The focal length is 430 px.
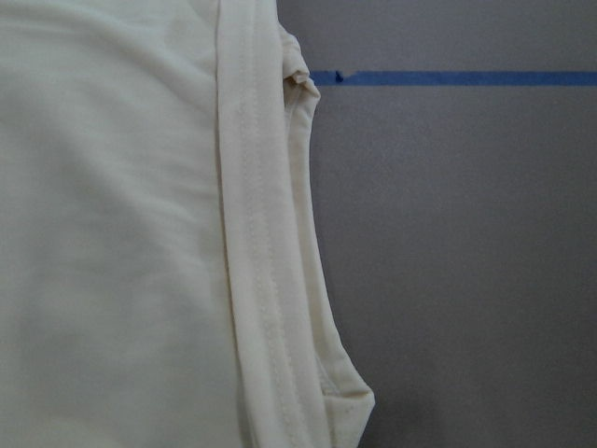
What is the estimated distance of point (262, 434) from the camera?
0.161 meters

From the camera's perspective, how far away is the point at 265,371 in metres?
0.169

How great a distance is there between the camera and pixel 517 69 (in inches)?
9.85

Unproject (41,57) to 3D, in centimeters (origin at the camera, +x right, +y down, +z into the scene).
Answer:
(-13.2, -8.4, 21.9)

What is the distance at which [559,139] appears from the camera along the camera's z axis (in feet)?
0.764

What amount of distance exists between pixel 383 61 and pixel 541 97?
0.091 metres

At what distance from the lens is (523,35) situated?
261 mm

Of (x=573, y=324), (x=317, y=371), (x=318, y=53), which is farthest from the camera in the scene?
(x=318, y=53)

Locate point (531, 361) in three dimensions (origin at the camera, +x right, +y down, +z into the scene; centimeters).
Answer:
(10.1, 6.0, 18.7)

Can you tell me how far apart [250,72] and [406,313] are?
5.70 inches

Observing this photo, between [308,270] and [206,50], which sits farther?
[206,50]

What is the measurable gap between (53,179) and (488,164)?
211mm

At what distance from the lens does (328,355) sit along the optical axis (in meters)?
0.177

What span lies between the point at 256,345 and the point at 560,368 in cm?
13.2

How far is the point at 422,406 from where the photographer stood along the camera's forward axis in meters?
0.178

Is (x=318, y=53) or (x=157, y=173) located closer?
(x=157, y=173)

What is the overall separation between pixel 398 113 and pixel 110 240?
0.159 m

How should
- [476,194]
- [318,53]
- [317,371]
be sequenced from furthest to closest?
[318,53] → [476,194] → [317,371]

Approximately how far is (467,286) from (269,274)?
9.2 centimetres

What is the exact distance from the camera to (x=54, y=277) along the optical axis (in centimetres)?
17.7

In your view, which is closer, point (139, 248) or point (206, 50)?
point (139, 248)

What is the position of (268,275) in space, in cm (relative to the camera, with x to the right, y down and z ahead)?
(-1.4, 2.3, 18.5)

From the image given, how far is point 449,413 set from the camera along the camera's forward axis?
0.581 feet
